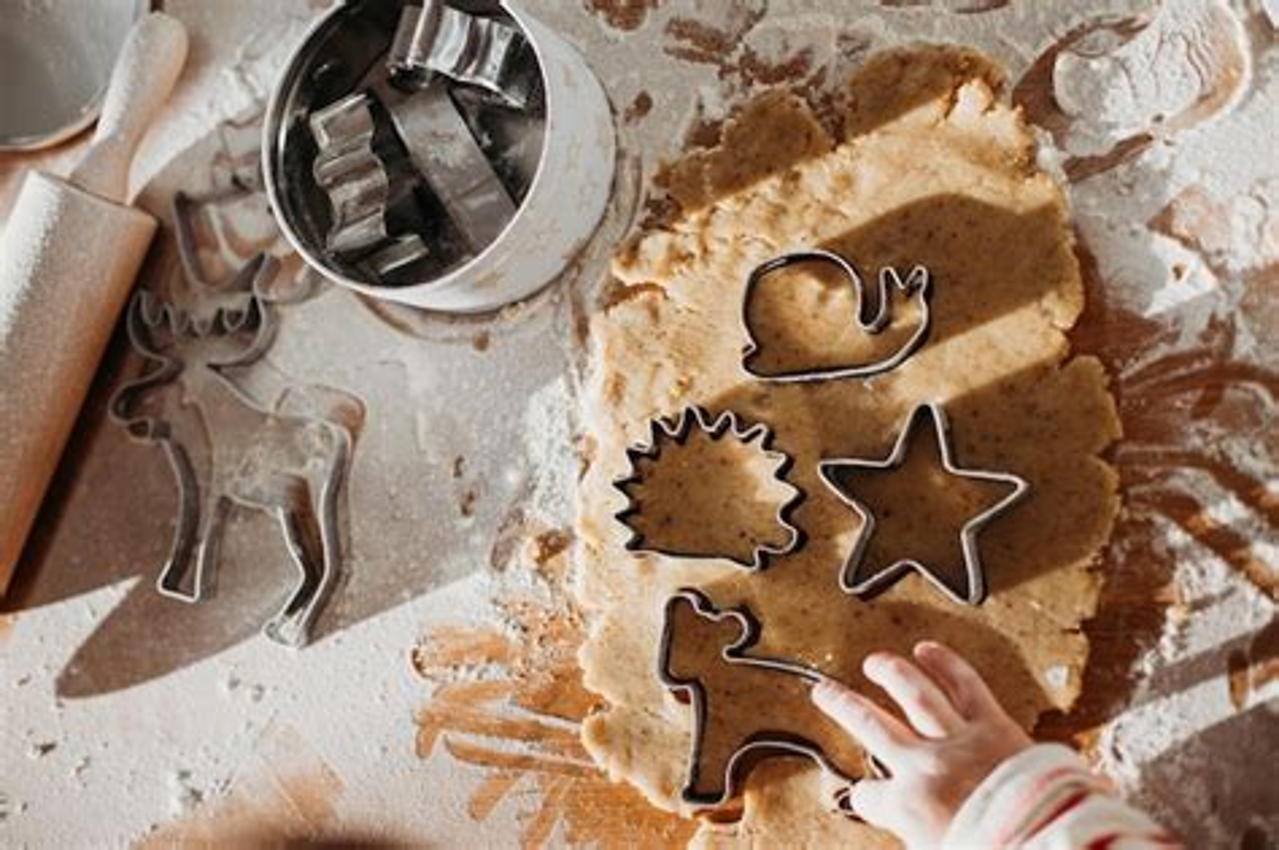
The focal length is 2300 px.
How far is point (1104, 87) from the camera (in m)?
0.815
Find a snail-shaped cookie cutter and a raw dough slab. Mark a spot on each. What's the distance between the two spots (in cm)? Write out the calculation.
Snail-shaped cookie cutter: at (862, 317), depth ~ 81.5 cm
Raw dough slab: at (970, 362), depth ~ 80.6 cm
Offset in the image plane ~ 4.0 cm
Depth offset = 81.5 - 80.6 = 0.9 cm
Distance = sqrt(offset in the image plane**2 + depth offset**2) = sqrt(4.0**2 + 0.9**2) = 4.1 cm
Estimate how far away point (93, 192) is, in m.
0.899
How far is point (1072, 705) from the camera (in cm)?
78.5
